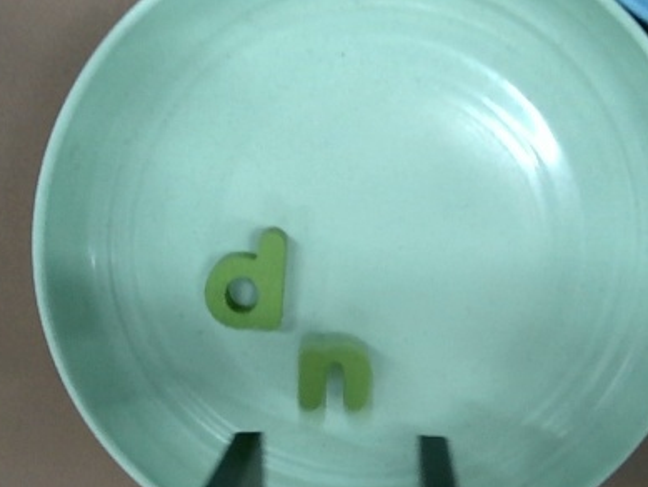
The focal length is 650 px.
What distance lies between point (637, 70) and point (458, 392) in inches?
4.60

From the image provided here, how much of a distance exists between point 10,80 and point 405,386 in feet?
0.517

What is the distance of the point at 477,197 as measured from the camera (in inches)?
8.01

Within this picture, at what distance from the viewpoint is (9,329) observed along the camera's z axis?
0.224m

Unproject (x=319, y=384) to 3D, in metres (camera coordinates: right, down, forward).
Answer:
(-0.001, 0.046, 0.212)

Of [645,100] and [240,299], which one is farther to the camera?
[240,299]

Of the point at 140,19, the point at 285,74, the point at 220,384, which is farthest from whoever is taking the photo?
the point at 220,384

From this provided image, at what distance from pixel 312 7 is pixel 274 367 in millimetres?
114

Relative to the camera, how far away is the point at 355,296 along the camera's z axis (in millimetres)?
212

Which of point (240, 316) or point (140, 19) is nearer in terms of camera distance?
point (140, 19)

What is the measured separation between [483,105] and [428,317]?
0.232 ft

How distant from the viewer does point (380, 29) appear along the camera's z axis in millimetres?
191

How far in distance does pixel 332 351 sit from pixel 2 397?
0.380ft

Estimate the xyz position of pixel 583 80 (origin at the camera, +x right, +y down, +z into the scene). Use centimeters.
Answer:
(7.8, -4.9, 18.8)

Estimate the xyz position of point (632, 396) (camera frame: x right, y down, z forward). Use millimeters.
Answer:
(100, 49, 200)

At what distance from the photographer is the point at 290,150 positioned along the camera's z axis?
20.2 cm

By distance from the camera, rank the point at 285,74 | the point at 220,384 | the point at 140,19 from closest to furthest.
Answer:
the point at 140,19 < the point at 285,74 < the point at 220,384

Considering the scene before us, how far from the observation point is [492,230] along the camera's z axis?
0.675ft

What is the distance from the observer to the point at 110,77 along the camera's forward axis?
0.182 metres

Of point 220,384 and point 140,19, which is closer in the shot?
point 140,19

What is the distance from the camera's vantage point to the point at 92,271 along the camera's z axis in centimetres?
20.0

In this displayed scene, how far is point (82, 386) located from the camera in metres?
0.196

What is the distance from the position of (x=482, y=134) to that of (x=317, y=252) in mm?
64
